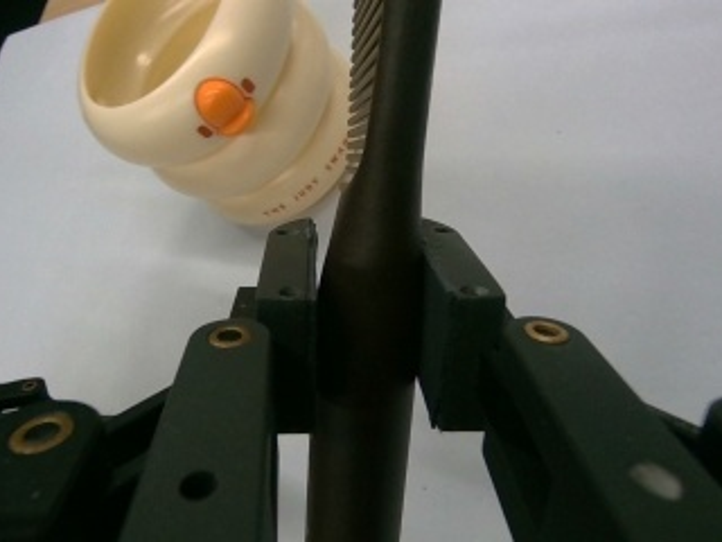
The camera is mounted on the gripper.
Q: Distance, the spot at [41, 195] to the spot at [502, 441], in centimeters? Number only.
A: 41.1
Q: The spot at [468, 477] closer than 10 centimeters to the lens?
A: No
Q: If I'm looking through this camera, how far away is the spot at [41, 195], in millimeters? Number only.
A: 369
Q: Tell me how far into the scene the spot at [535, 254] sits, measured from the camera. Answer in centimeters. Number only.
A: 19.5
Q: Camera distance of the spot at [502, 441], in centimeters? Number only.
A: 7.6
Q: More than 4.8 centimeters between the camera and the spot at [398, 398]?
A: Yes
